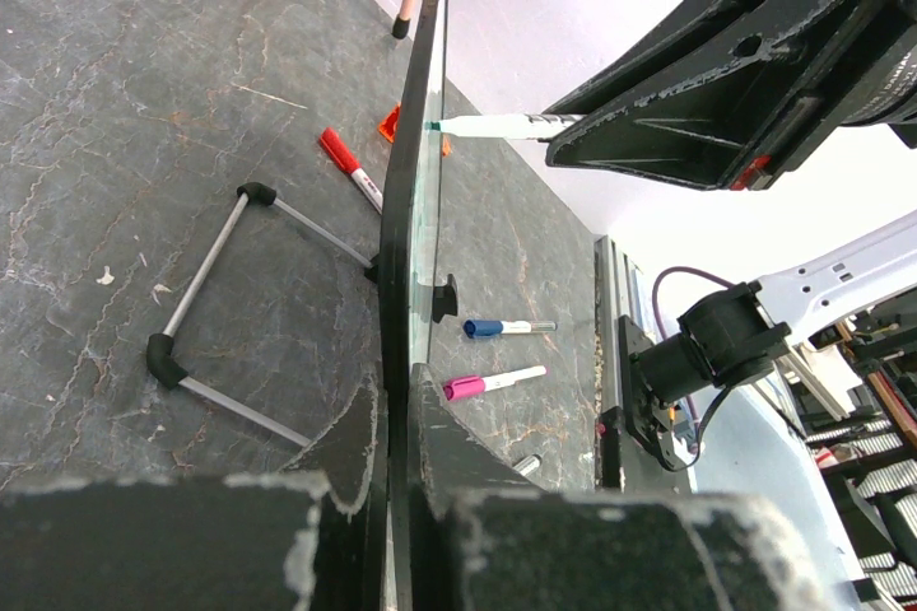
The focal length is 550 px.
Counting only the direction the gripper points, the red marker at (x=330, y=140) is ahead of the jaw tips by 29.5 centimetres.
Moving straight along its axis, the tool tip reaches the level of the white marker at (x=496, y=126) after 12.0 centimetres.
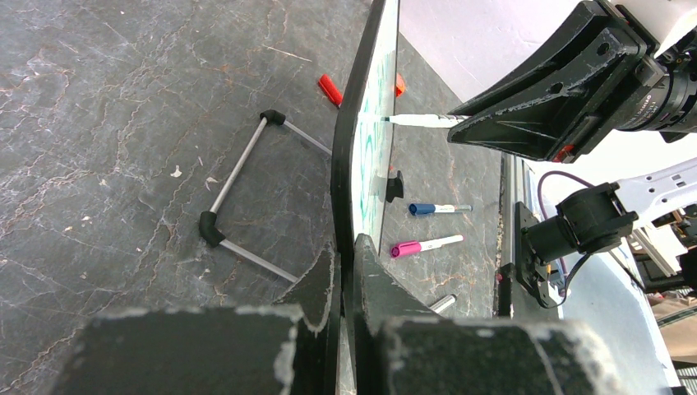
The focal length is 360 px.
Counting only the direction the gripper points, the marker at (x=410, y=247) is ahead of the jaw tips by 11.8 centimetres.
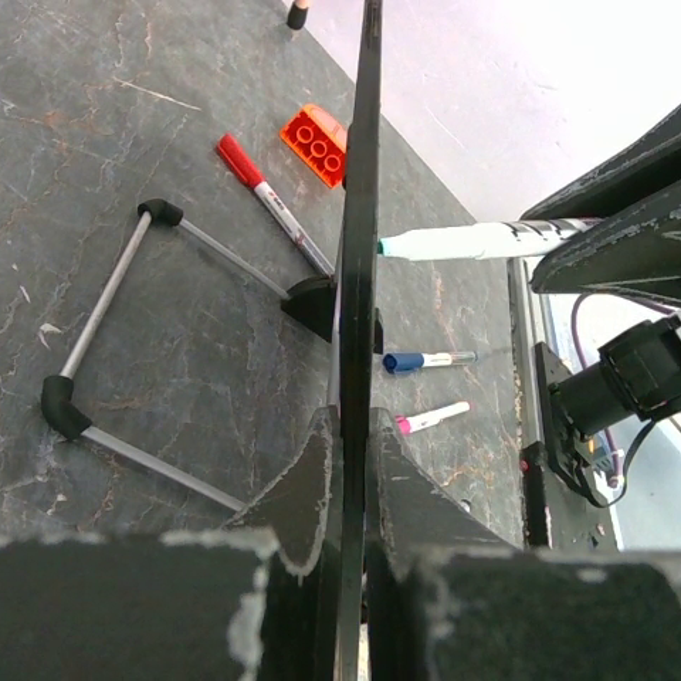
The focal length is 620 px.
Counting only the direction the gripper points, the orange half-round block is ahead of the jaw tips by 37.0 centimetres.
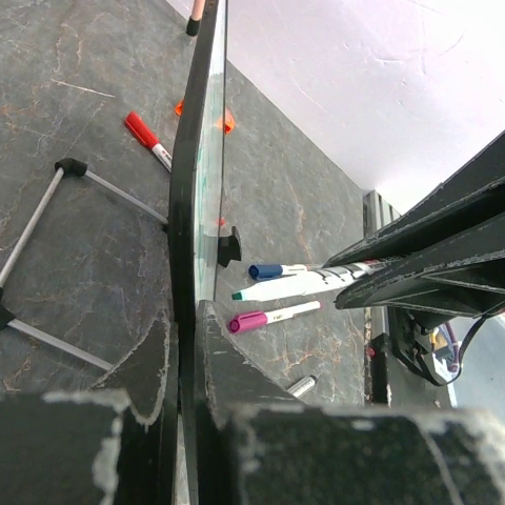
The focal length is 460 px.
Counting only the direction the gripper points, the marker at (x=255, y=320) is ahead of the jaw tips by 11.8 centimetres.
